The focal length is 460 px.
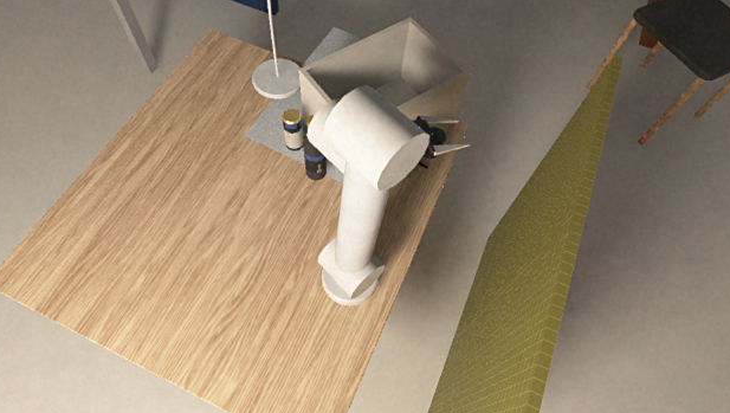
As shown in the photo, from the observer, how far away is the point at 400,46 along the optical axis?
1404 mm

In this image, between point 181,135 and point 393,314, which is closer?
point 181,135

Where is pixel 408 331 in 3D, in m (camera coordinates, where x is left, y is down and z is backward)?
(-0.165, 0.475, -1.760)

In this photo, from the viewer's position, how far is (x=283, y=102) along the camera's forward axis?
57.17 inches

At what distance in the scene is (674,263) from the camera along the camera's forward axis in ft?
6.448

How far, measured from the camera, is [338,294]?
112.9 centimetres

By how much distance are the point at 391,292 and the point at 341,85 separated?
62.3 centimetres

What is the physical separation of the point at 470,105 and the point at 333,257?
152.3 cm

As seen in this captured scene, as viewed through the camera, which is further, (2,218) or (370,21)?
(370,21)

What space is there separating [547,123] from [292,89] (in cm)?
139.4

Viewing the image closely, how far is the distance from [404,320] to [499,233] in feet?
1.593

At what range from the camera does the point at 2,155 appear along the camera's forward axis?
6.644ft

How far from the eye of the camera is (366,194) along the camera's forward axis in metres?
0.763

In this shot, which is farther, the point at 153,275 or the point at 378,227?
the point at 153,275

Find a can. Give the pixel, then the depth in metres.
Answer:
(292, 129), 1.271 metres

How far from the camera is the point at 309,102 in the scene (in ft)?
4.216

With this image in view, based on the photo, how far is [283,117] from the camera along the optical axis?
1.255 meters

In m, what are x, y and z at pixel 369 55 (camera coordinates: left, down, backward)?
(-0.013, -0.438, -1.343)
